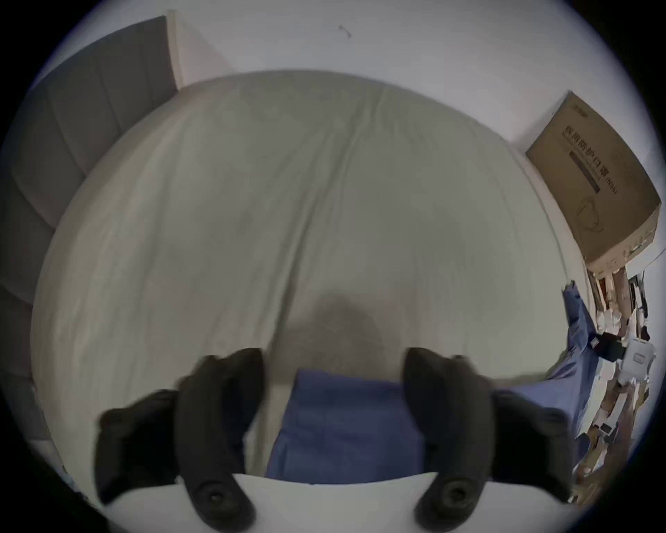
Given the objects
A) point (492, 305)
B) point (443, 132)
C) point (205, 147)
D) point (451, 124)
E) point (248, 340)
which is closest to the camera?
point (248, 340)

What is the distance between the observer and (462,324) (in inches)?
5.23

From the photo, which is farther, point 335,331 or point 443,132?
point 443,132

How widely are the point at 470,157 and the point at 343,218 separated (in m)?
0.320

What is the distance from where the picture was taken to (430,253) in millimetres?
156

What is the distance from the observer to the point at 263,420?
0.089 metres

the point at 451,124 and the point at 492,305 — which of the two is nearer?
the point at 492,305

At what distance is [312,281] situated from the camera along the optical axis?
0.131 m

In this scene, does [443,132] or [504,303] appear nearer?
[504,303]

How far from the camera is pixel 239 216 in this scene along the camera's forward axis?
0.475 ft

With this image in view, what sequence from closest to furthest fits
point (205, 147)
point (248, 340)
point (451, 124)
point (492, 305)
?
1. point (248, 340)
2. point (492, 305)
3. point (205, 147)
4. point (451, 124)

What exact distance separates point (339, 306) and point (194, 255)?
0.374ft

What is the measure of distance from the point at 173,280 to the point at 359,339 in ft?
0.458

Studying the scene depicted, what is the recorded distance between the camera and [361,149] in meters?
0.208

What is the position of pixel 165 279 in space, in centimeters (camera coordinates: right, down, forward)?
(-12.6, 0.9, 11.4)

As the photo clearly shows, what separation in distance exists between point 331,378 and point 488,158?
0.506 m

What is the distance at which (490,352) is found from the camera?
0.411 feet

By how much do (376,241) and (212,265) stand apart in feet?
0.411

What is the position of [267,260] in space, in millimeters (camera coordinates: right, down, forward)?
(-46, -5, 133)

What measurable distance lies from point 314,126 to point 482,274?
0.875 feet

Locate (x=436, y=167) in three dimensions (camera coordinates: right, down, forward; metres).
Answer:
(0.140, -0.135, 0.222)

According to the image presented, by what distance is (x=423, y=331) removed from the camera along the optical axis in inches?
4.99

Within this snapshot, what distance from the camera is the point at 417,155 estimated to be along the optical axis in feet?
0.743
